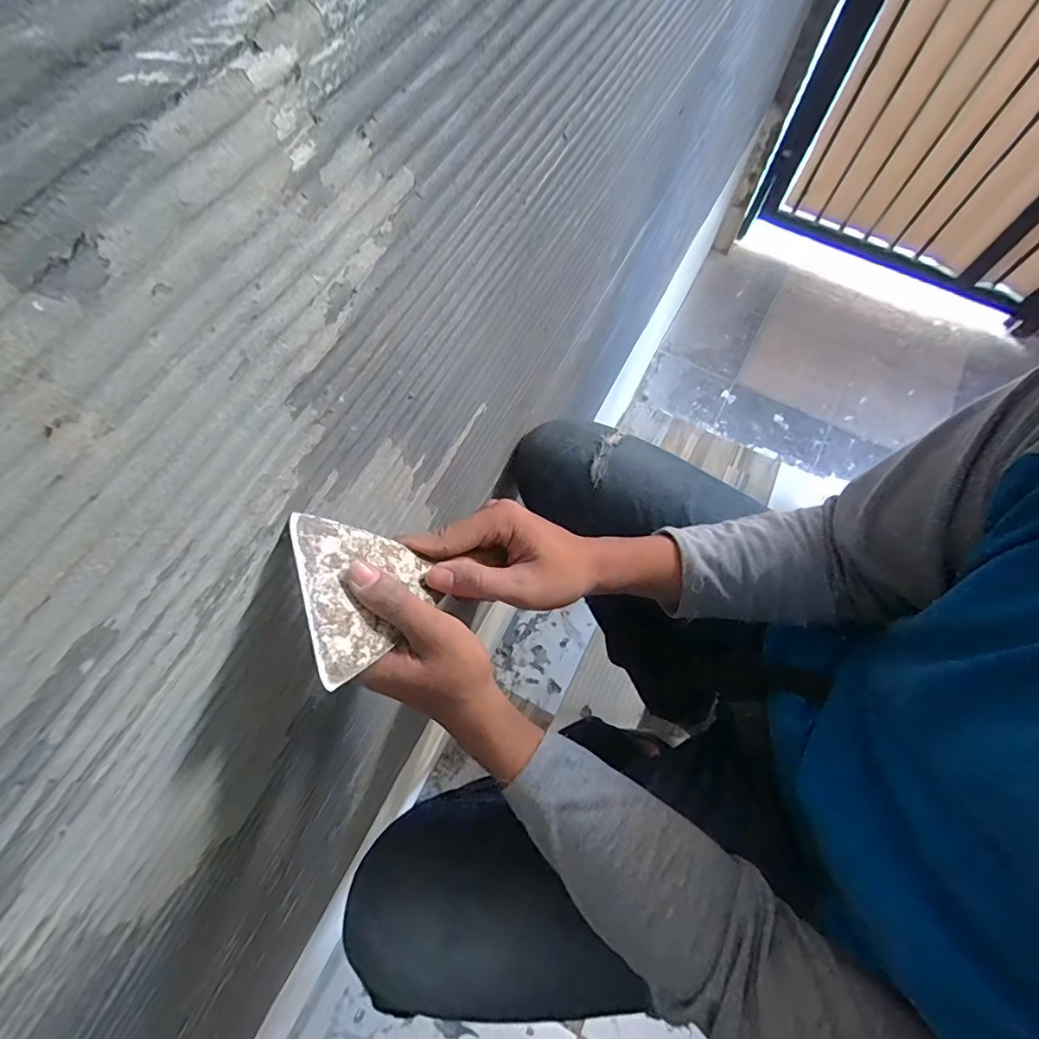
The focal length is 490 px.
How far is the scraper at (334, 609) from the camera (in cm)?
27.2
